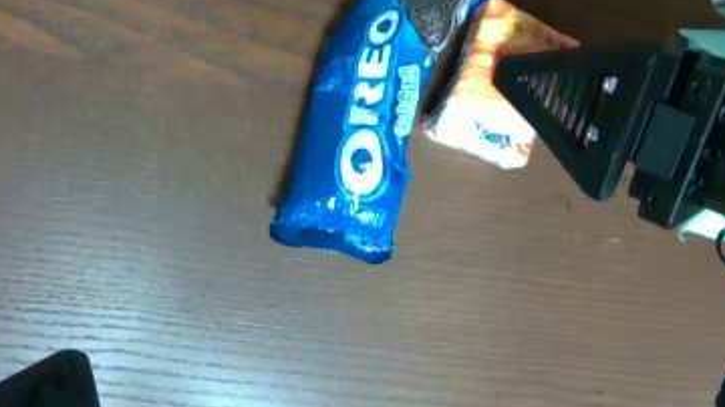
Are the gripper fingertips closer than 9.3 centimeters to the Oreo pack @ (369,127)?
No.
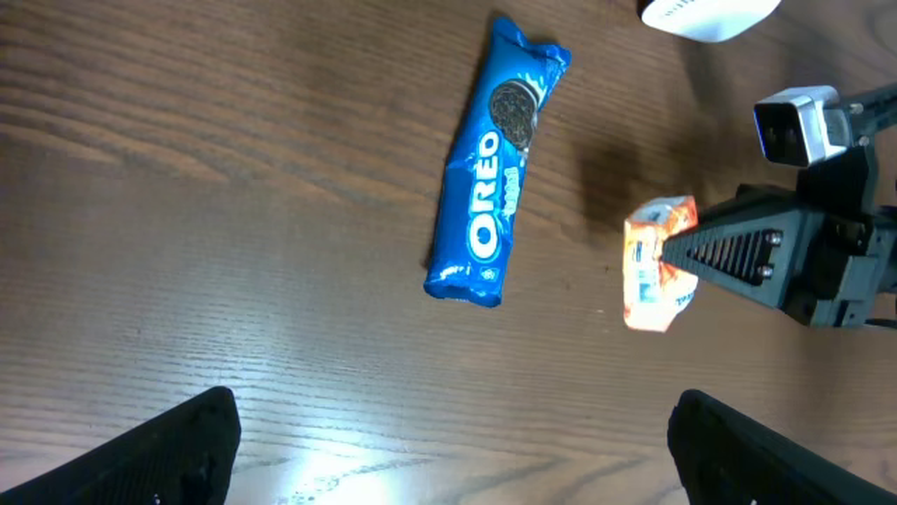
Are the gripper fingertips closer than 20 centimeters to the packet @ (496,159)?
No.
